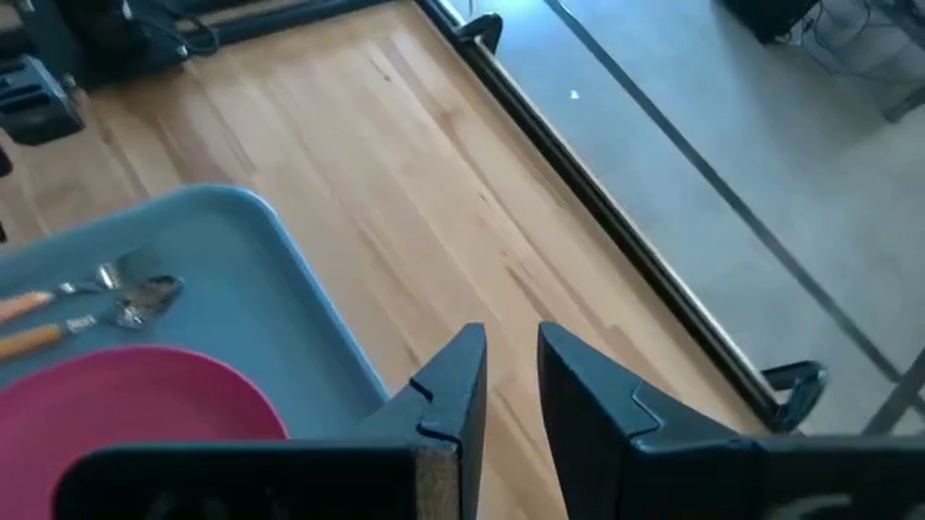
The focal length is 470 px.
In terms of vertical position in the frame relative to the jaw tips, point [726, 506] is further down.
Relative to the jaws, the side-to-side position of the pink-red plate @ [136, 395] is 28.0 centimeters left.
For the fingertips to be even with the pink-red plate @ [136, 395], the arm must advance 21.4 centimeters.
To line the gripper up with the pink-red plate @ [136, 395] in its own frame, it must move 17.6 centimeters down.
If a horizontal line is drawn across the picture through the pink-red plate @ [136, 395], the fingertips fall above it.
